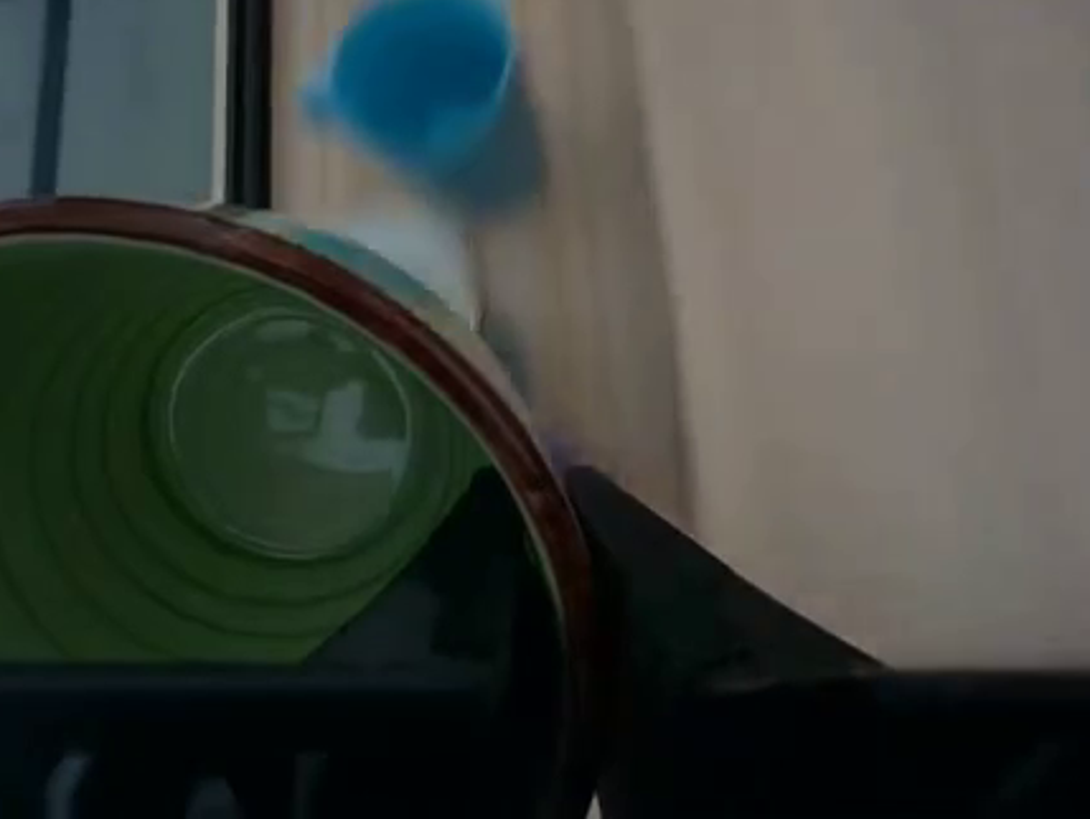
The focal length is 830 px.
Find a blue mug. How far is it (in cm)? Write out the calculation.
Pixel: (415, 90)
Endpoints: (351, 23), (538, 141)
Span in pixels = √((538 - 351)² + (141 - 23)²) = 221 px
True span ≈ 9.9 cm
Depth = focal length × true span / span in pixels = 830 × 9.9 / 221 = 37.2 cm
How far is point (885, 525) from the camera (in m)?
0.21
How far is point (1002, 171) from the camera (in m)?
0.22
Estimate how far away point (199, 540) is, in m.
0.16
